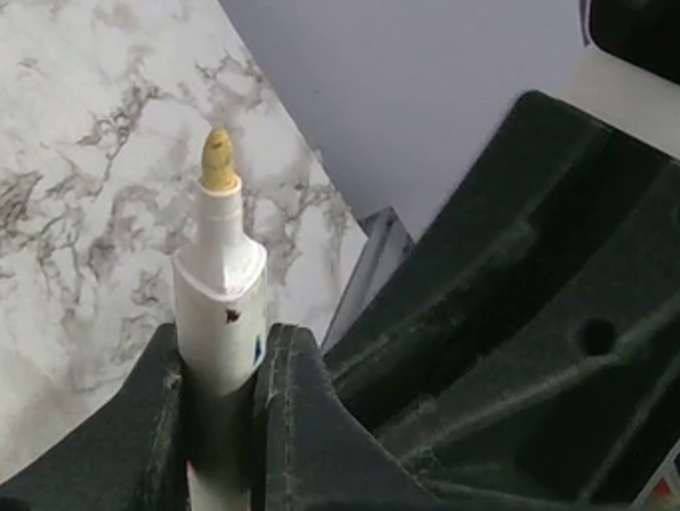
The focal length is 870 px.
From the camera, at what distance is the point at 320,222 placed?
67.2cm

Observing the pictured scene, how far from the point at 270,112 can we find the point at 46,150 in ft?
0.864

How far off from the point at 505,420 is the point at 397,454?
0.030 meters

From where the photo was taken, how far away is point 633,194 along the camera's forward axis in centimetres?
19.5

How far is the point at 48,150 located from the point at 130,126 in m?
0.079

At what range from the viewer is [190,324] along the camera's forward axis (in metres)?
0.114

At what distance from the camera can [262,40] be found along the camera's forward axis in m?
0.716

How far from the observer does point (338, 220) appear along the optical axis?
703 millimetres

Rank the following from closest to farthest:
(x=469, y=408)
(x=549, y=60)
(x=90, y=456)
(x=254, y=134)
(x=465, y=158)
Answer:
(x=90, y=456), (x=469, y=408), (x=254, y=134), (x=549, y=60), (x=465, y=158)

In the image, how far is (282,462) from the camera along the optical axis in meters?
0.086

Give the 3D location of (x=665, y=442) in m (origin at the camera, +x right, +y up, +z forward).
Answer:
(0.070, -0.041, 0.195)

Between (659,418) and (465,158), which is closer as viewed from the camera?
(659,418)

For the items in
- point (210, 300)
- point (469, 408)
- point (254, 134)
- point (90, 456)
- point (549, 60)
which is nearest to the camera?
point (90, 456)

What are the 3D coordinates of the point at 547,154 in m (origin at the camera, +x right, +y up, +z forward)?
(0.046, 0.023, 0.198)

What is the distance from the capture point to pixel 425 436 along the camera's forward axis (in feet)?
0.529

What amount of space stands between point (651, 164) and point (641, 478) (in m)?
0.069

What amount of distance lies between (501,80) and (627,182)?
0.517 meters

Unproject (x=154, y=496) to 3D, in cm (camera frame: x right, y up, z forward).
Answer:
(-1.7, -2.1, 7.6)

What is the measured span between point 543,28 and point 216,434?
2.061 ft

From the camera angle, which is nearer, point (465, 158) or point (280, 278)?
point (280, 278)

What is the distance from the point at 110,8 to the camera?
1.738 ft

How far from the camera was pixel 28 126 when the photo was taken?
425mm

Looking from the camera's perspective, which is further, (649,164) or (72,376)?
(72,376)
